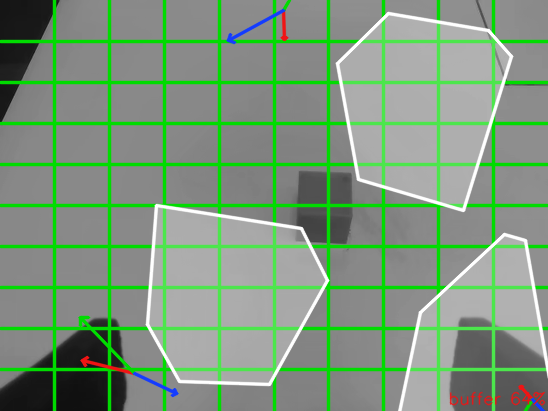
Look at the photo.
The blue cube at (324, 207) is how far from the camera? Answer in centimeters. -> It's about 36.5 centimetres away.
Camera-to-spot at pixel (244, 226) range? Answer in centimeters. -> Around 40.4 centimetres.
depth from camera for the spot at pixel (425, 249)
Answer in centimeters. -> 38.7 centimetres, roughly.
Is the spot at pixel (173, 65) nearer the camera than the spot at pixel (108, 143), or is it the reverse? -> the spot at pixel (108, 143)
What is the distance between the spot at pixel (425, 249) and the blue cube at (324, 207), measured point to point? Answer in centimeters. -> Somewhere around 10.5 centimetres.
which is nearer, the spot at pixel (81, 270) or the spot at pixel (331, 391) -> Going with the spot at pixel (331, 391).
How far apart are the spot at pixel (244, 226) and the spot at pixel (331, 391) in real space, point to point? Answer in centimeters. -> Roughly 15.9 centimetres in a straight line.
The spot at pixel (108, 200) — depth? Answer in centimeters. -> About 41.6 centimetres from the camera.
